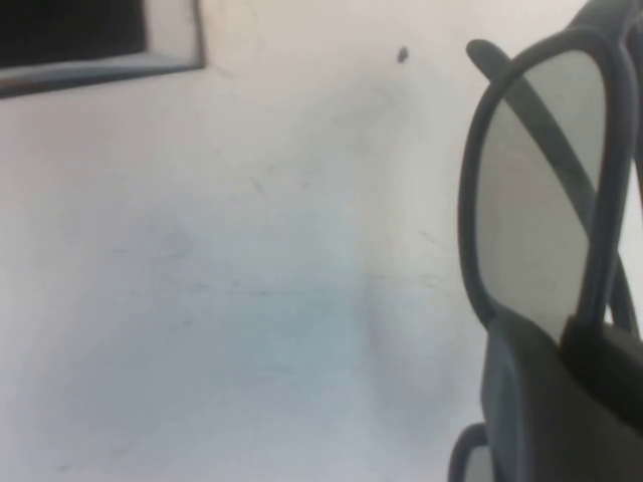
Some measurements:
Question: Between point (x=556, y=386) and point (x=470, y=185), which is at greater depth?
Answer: The more distant is point (x=470, y=185).

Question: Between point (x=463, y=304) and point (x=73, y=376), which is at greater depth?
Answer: The more distant is point (x=73, y=376).

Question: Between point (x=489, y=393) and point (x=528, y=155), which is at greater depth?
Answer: The more distant is point (x=528, y=155).

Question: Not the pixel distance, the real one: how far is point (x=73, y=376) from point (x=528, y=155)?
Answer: I get 169 mm.

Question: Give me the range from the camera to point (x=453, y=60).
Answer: Depth: 170 mm.

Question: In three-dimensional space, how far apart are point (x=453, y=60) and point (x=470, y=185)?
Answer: Roughly 35 mm.

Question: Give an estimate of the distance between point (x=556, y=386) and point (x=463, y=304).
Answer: I'd say 92 mm.

